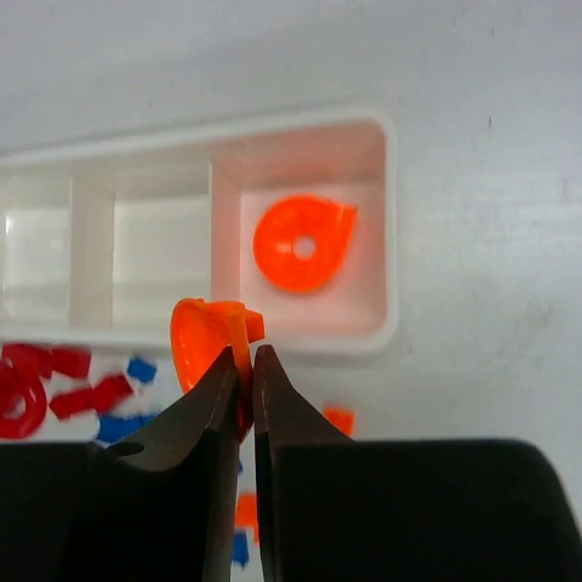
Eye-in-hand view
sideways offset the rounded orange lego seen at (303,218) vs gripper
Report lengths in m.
right: 0.024 m
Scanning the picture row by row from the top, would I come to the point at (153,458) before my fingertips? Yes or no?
no
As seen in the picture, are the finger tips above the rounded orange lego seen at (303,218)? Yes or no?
no
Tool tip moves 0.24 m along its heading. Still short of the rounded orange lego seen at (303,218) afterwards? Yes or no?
no
